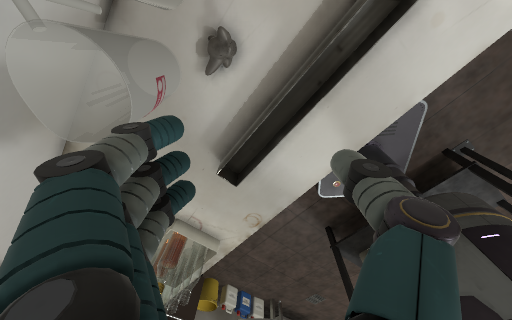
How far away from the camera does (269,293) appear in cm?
259.4

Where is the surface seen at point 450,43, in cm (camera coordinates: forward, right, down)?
(35.5, 35.3, -21.1)

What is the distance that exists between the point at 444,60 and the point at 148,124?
1.689 feet

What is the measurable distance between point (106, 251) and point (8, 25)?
35.3 cm

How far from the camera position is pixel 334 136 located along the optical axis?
0.455 meters

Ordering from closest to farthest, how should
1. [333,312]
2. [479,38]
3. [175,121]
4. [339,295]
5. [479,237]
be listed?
[175,121]
[479,38]
[479,237]
[339,295]
[333,312]

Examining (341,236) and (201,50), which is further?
(341,236)

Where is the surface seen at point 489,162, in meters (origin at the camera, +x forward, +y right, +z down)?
(1.254, 1.496, 0.016)

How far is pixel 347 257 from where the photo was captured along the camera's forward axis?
1.787 m

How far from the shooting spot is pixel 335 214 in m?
1.817

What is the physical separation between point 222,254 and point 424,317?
2.349 feet

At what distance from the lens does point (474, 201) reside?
1.935ft

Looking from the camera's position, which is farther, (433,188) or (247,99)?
(433,188)

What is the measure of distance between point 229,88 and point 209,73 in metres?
0.052

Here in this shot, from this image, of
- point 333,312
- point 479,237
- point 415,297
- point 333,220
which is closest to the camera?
point 415,297

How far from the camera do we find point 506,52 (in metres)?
1.120

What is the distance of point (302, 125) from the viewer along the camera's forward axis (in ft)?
1.455

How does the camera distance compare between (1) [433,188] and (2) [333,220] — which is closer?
(1) [433,188]

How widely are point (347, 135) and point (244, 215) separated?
36.4cm

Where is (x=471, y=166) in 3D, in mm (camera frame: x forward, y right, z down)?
(1253, 1380, 42)

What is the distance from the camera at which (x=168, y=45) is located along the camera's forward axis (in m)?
0.371

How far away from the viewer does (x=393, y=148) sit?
1147mm

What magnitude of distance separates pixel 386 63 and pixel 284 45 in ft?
0.653
